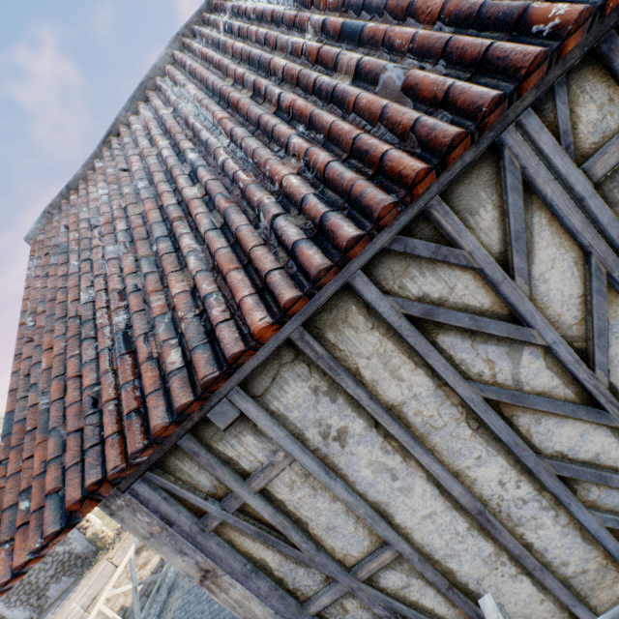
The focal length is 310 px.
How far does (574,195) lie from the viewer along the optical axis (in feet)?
4.53

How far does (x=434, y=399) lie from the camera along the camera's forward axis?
164 cm

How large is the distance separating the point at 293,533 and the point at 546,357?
170 cm

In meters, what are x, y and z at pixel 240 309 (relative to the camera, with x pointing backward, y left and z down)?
(-1.53, 0.34, 0.00)

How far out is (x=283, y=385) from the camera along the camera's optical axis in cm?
166

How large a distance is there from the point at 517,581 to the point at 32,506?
9.77 feet

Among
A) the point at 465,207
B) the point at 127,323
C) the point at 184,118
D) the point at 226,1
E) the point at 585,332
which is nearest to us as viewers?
the point at 465,207

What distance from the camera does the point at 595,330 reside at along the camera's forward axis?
1497 mm

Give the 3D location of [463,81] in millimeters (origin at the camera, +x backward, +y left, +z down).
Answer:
(-1328, -662, -977)

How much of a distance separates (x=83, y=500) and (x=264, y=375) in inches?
48.6

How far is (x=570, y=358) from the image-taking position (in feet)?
5.01

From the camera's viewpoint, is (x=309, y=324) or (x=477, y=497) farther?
(x=477, y=497)

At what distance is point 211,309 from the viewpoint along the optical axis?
1.62 meters

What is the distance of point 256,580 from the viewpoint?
1909 millimetres

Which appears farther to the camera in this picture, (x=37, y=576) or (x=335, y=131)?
(x=37, y=576)

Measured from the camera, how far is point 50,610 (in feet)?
45.4

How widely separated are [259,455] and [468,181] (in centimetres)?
177

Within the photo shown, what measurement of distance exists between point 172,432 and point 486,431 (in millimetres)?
1678

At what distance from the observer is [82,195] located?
389 centimetres

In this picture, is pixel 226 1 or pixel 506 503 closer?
pixel 506 503

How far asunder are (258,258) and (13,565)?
89.6 inches

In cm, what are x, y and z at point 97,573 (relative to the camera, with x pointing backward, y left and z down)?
(-1215, 833, 1035)

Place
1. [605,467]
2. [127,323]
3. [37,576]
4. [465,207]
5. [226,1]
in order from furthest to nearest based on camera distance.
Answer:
[37,576] > [226,1] > [127,323] > [605,467] > [465,207]
